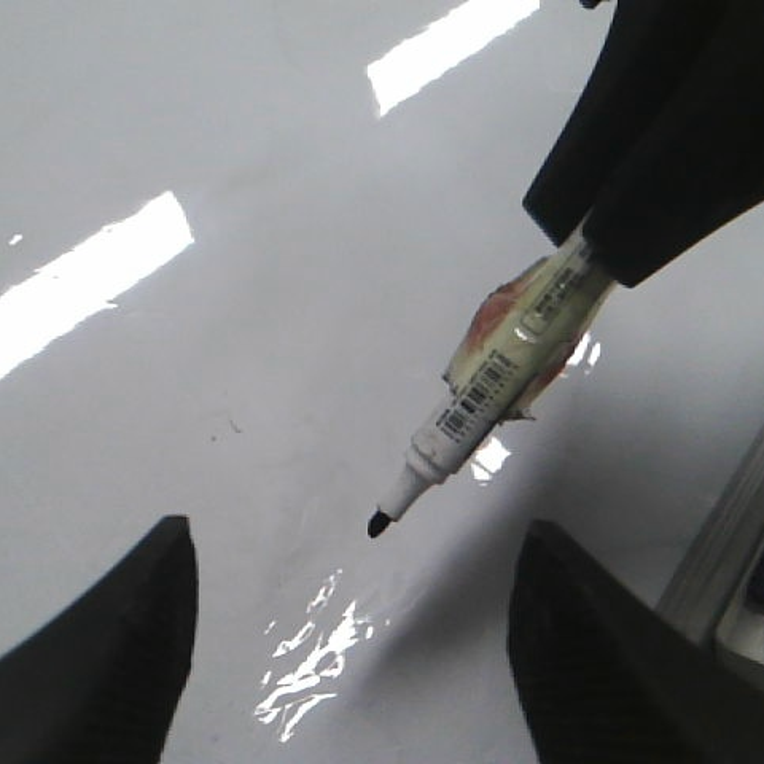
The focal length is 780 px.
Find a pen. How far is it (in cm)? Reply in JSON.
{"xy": [526, 330], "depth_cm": 17.7}
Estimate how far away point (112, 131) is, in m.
0.300
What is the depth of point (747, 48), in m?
0.157
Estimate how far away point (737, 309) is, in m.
0.371
